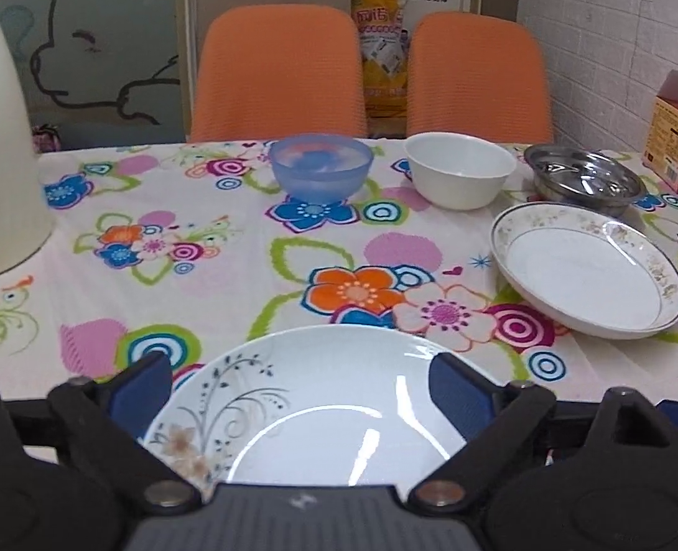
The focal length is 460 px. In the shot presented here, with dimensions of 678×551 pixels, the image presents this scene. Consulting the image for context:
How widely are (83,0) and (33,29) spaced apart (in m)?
0.22

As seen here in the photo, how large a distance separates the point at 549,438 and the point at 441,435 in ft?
0.50

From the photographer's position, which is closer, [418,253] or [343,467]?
[343,467]

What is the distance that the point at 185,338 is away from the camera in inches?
11.42

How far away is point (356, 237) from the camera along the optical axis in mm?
397

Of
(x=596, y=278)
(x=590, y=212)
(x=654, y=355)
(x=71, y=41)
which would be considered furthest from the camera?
(x=71, y=41)

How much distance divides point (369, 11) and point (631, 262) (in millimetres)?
1157

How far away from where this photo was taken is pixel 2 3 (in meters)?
1.09

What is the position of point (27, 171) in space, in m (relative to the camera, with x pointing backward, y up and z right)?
(-0.331, 0.087, -0.271)

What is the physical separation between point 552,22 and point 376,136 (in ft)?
2.17

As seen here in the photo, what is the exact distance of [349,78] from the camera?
2.987 feet

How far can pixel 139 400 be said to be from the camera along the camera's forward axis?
11.5cm

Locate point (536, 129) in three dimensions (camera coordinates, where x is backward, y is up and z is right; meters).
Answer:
(-1.020, 0.348, 0.487)

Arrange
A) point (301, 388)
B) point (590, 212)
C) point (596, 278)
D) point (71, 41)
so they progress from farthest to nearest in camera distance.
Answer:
1. point (71, 41)
2. point (590, 212)
3. point (596, 278)
4. point (301, 388)

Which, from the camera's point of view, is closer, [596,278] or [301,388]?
[301,388]

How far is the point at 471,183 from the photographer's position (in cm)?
40.5

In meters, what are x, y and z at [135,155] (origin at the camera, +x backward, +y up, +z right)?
(-0.529, 0.150, -0.254)

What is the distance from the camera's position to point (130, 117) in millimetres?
1440

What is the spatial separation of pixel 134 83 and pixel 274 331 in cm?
142.9

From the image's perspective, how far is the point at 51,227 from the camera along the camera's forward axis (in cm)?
38.7

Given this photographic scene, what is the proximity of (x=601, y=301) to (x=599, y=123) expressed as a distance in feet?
2.97

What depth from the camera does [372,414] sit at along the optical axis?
0.791 feet

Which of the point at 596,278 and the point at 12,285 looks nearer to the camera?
the point at 12,285
